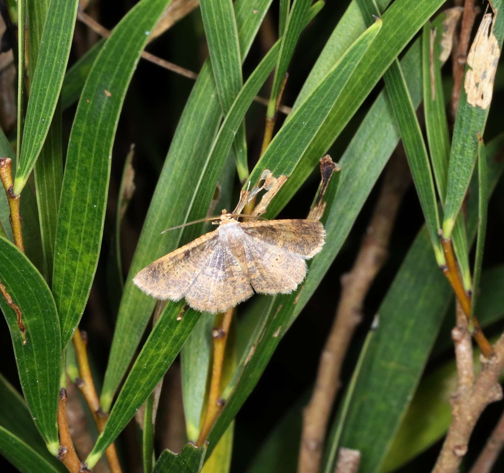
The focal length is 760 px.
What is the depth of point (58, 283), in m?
0.105
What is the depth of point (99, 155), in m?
0.099
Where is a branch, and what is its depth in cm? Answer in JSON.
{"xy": [160, 61], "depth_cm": 13.3}
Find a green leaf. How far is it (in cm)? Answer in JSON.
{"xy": [267, 336], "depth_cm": 11.8}
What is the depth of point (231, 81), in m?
0.110
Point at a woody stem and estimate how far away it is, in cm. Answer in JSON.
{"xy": [216, 373], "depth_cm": 12.1}
